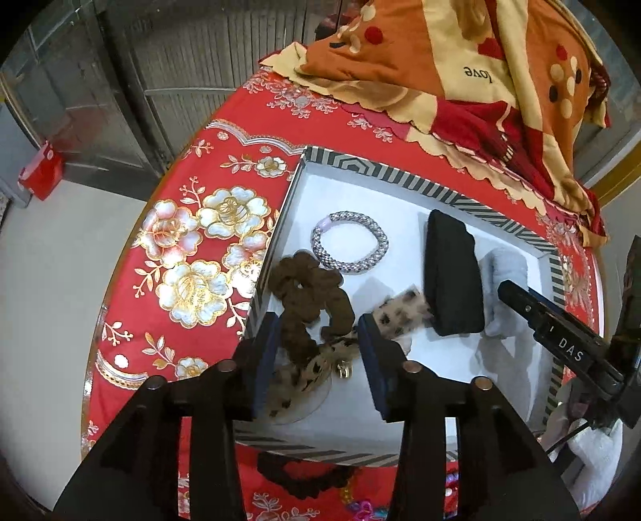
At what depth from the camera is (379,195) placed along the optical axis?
0.225m

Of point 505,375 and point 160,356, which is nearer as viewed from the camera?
point 160,356

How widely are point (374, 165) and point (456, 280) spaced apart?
0.387 feet

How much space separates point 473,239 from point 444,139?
0.163 m

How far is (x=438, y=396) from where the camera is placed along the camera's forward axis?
0.062 metres

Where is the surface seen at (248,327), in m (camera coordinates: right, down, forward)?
(-0.043, 0.041, 0.146)

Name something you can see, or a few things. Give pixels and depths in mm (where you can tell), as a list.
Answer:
- leopard-print scrunchie (313, 368): 150 mm
- brown scrunchie (308, 296): 167 mm
- dark scrunchie (304, 477)
- black folded cloth (450, 273): 178 mm
- silver beaded bracelet (349, 242)

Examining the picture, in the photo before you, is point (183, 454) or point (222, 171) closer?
point (183, 454)

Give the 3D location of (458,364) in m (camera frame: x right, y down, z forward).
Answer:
(0.126, 0.091, 0.182)

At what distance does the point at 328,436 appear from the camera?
0.154 meters

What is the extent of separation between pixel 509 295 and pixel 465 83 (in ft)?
1.086

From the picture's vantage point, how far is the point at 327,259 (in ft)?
0.637

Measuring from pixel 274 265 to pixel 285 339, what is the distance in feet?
0.178

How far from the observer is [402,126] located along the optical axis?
273mm

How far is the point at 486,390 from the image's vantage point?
6.0 cm

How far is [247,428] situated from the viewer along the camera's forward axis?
14.8 centimetres

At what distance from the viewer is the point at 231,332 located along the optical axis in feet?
0.574

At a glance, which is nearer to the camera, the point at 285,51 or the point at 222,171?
the point at 222,171
